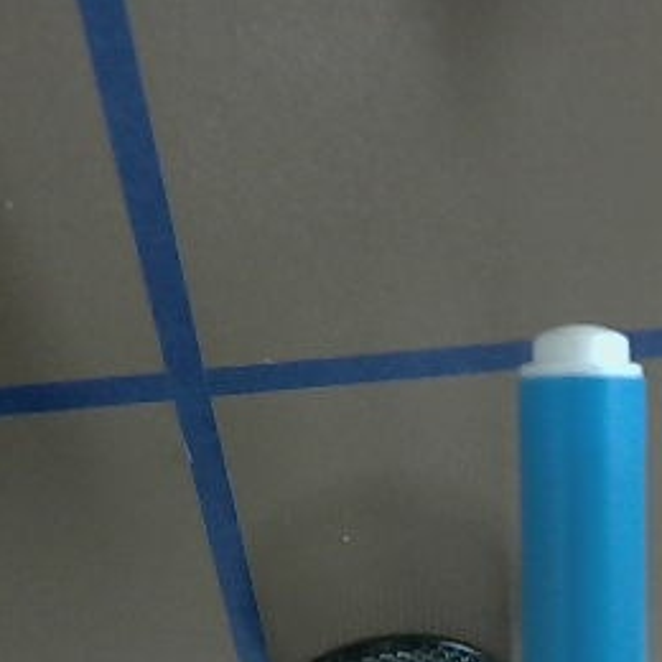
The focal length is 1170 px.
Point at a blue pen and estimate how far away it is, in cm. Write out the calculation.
Position in the image: (579, 383)
Edges: (526, 659), (646, 659)
Apparent span = 646 - 526 = 120 px
Real span ≈ 1.3 cm
Distance = focal length × real span / apparent span = 1170 × 1.3 / 120 = 12.7 cm
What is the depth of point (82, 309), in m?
0.30
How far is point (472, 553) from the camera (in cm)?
37.6
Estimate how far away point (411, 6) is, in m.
0.26
